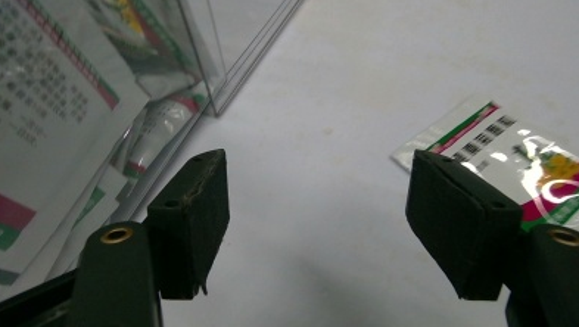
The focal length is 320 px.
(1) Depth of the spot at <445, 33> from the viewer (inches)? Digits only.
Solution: 9.1
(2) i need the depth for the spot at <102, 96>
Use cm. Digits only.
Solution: 11.8
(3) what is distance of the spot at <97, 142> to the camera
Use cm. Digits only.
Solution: 12.1
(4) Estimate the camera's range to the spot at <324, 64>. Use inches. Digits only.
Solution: 8.6
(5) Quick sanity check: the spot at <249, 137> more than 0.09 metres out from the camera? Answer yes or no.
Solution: Yes
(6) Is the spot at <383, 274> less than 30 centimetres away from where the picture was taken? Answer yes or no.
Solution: Yes
